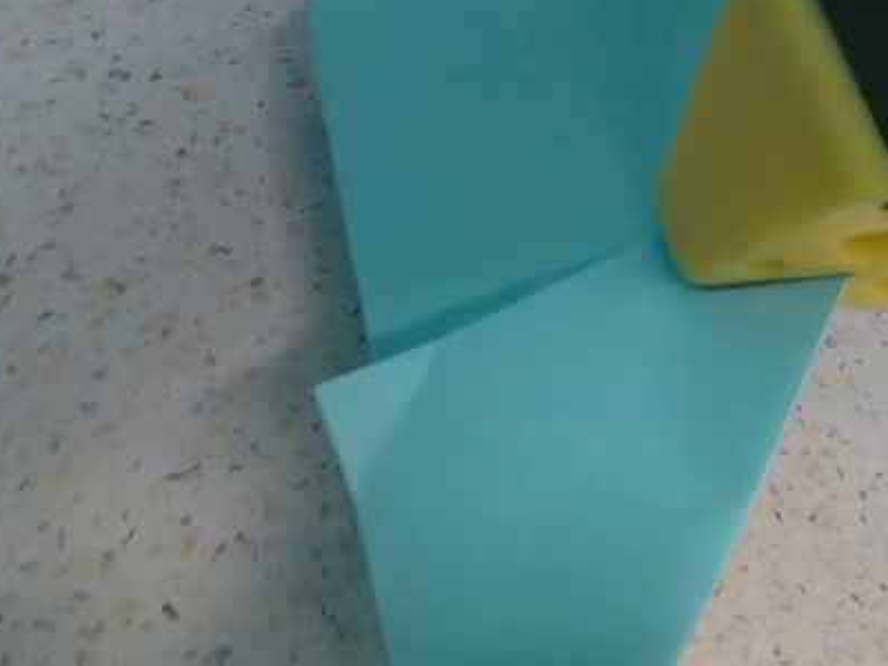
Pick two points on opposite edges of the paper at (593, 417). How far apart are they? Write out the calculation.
Real size ≈ 6.7 cm
Edge pixels: (330, 422), (787, 414)
Apparent size = √((787 - 330)² + (422 - 414)²) = 457 px
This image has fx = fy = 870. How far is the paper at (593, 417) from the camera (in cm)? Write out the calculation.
Depth = focal length · real size / apparent size = 870 · 6.7 / 457 = 12.8 cm
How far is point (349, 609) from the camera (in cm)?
16.3
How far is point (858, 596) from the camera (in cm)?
19.6
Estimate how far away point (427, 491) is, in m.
0.127
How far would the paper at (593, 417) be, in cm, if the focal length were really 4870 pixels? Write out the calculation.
Depth = focal length · real size / apparent size = 4870 · 6.7 / 457 = 71.4 cm
